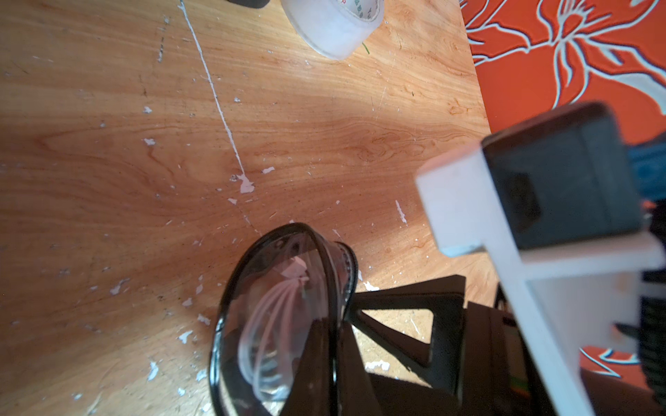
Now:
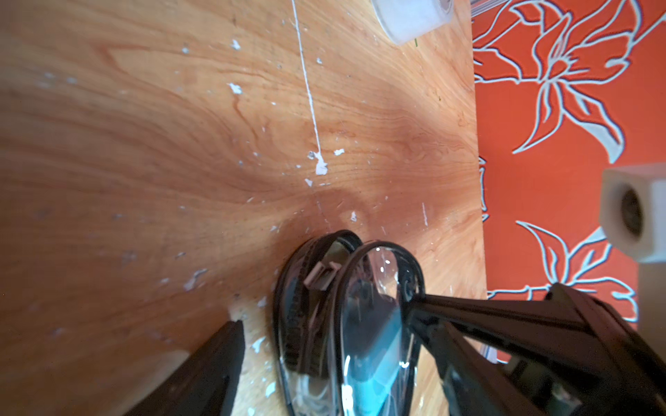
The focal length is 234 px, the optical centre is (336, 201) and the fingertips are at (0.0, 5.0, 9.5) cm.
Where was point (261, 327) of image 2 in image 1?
[188, 323]
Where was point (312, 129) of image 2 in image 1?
[233, 156]
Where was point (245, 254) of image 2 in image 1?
[166, 265]
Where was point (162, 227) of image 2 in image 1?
[90, 250]
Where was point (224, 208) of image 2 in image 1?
[144, 231]
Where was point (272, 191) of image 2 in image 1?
[192, 213]
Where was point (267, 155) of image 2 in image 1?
[184, 185]
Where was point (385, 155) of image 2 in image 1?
[331, 163]
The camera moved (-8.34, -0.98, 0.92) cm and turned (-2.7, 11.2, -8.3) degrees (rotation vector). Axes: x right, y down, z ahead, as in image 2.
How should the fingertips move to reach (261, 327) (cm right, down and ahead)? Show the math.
Same point in image 1: (188, 323)
Lens distortion: small
Corrected for the turn = (188, 323) rotated by (2.7, -11.2, 8.3) degrees = (100, 299)
Shift in x = 100 - 261 = -161 px
Pixels from centre = 100 - 336 = -236 px
Depth = (focal length · move right - pixels from centre · move ahead) / shift = (234 · (-8.34) - (-236) · 0.92) / (-161) = (-1951.56 - (-217.12)) / (-161) = -1734.44 / (-161) = 10.8 cm
Right of the camera ≈ -3.4 cm
Down from the camera ≈ 5.5 cm
Offset = (right, down, depth) - fingertips = (-3.4, 5.5, 10.8) - (0.0, 5.0, 9.5) = (-3.4, 0.5, 1.3) cm
Between the fingers? maybe
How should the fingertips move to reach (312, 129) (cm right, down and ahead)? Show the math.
Same point in image 1: (233, 156)
Lens distortion: small
Corrected for the turn = (233, 156) rotated by (2.7, -11.2, 8.3) degrees = (181, 119)
Shift in x = 181 - 312 = -131 px
Pixels from centre = 181 - 336 = -155 px
Depth = (focal length · move right - pixels from centre · move ahead) / shift = (234 · (-8.34) - (-155) · 0.92) / (-131) = (-1951.56 - (-142.6)) / (-131) = -1808.96 / (-131) = 13.8 cm
Right of the camera ≈ -1.4 cm
Down from the camera ≈ -4.0 cm
Offset = (right, down, depth) - fingertips = (-1.4, -4.0, 13.8) - (0.0, 5.0, 9.5) = (-1.4, -9.0, 4.3) cm
Between the fingers? no
